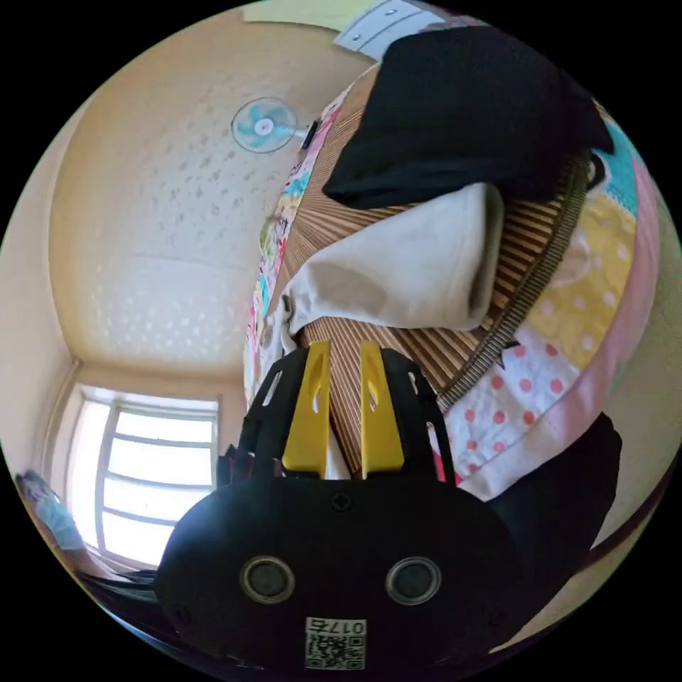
- I want the one farther from the camera, the point at x=225, y=365 or the point at x=195, y=274.
- The point at x=225, y=365.
- What's the range from the camera to the point at x=206, y=447?
- 165 centimeters.
- Quick check: how far is the point at x=206, y=447 from the point at x=209, y=328?
- 124 centimeters.
- What's the depth of the point at x=412, y=352 in this frame?
- 19 centimeters.
